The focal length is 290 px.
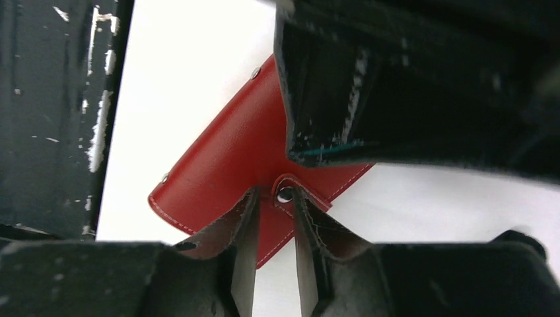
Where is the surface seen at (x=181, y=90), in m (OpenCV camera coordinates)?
(-0.049, -0.034, 0.142)

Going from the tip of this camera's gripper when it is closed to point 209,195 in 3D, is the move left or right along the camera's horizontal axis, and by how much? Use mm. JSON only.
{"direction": "left", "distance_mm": 34}

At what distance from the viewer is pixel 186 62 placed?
137 millimetres

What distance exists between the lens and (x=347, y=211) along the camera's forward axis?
0.182 metres

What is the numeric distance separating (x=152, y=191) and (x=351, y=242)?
0.118 m

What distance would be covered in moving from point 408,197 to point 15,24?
221mm

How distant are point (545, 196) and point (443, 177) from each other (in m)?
0.078

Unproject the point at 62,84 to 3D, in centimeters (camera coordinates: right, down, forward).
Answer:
(-10.3, -3.6, 13.5)

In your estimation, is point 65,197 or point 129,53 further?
point 65,197

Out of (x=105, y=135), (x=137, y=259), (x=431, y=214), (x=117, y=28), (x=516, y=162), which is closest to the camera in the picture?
(x=137, y=259)

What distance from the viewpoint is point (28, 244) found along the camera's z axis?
3.4 centimetres

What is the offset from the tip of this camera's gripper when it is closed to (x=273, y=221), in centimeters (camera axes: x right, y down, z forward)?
(-0.1, 1.7, 0.8)

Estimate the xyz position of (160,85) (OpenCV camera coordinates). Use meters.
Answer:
(-0.058, -0.037, 0.140)

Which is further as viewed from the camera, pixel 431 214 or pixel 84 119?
pixel 431 214

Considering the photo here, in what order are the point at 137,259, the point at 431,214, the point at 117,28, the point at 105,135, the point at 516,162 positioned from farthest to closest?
the point at 431,214, the point at 105,135, the point at 117,28, the point at 516,162, the point at 137,259

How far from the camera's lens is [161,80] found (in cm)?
13.9

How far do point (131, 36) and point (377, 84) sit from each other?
0.113 m

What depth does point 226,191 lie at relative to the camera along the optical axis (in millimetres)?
149

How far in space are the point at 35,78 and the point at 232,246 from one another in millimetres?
132

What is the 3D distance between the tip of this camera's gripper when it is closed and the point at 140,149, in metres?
0.076

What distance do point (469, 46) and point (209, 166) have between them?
120 millimetres

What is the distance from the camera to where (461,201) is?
0.186m

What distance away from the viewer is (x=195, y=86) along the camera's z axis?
142mm

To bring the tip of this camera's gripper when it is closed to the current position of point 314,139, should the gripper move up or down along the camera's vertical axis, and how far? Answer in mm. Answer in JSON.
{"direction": "up", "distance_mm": 25}

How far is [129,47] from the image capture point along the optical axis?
132 mm

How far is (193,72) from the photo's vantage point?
5.48 inches

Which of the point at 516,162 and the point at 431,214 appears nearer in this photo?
the point at 516,162
